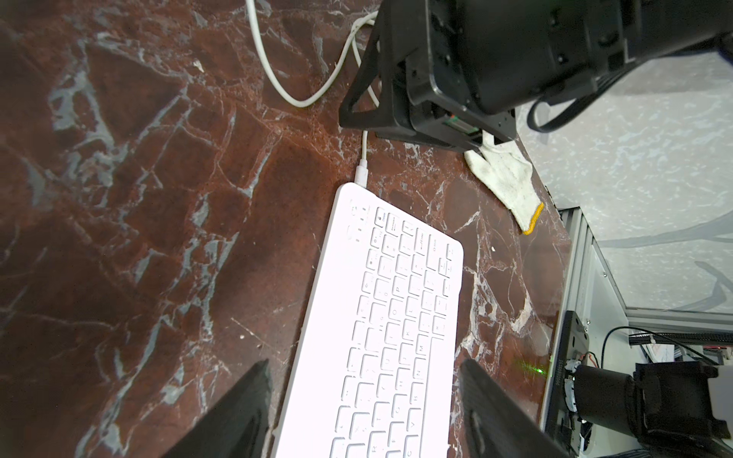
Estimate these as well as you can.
Ignoring left-right and up-down, how far ahead of the fingers along the gripper's pointing direction is the white glove? Tell me briefly.
Close to 0.266 m.
How far ahead of the fingertips is the white wireless keyboard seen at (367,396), measured along the gripper's pointing direction? Tell me briefly.
Looks like 0.049 m.
To line the hand up with the white glove, how far left or right, and how far up or down? Tell me briefly.
That's 0.179 m right and 0.001 m up.
According to the camera on the gripper, do we move up or down to point at the white wireless keyboard? Tell me briefly.
Down from the camera's view.
Relative to the gripper, how far over to the left or right is the white wireless keyboard? Tell me briefly.
0.002 m right.
